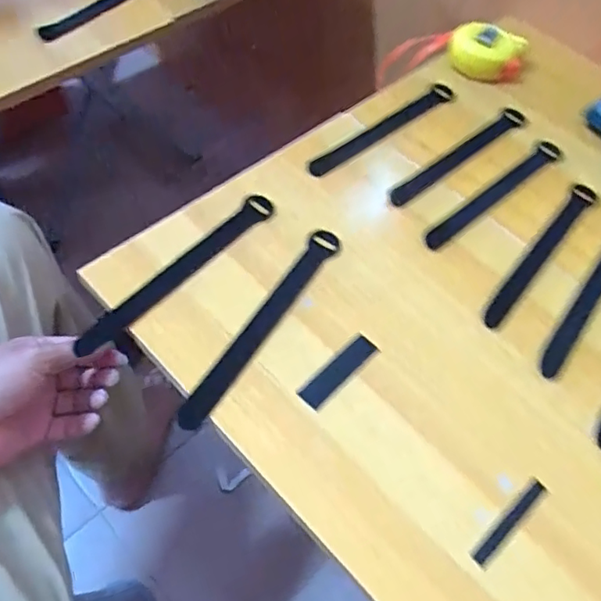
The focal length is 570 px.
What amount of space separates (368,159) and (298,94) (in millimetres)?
478

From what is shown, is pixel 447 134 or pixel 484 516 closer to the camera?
pixel 484 516

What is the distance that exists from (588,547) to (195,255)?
335 mm

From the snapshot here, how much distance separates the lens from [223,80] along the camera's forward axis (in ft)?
2.714

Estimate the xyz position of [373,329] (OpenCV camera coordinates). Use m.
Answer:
(0.054, 0.022, 0.431)

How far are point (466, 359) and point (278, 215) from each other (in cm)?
18.7

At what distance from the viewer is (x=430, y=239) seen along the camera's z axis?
0.485 meters

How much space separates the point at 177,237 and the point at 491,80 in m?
0.376

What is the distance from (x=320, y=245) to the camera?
0.471m

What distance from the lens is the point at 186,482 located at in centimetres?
83.5

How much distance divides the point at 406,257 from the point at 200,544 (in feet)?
1.850

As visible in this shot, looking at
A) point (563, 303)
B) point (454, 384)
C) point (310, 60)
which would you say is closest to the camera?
point (454, 384)

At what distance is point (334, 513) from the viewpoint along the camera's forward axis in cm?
36.2

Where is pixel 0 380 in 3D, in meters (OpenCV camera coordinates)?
(-0.202, 0.054, 0.379)

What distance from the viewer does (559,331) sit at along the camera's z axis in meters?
0.444

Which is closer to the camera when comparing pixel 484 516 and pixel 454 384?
pixel 484 516

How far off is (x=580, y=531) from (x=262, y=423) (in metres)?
0.214

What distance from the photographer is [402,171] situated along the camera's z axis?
1.717 ft

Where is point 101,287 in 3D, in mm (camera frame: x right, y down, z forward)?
(-158, -11, 447)

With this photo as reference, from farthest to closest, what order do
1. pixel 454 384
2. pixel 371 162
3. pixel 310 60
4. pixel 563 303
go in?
pixel 310 60 > pixel 371 162 > pixel 563 303 > pixel 454 384

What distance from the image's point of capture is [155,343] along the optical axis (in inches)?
16.26

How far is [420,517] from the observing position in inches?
14.21
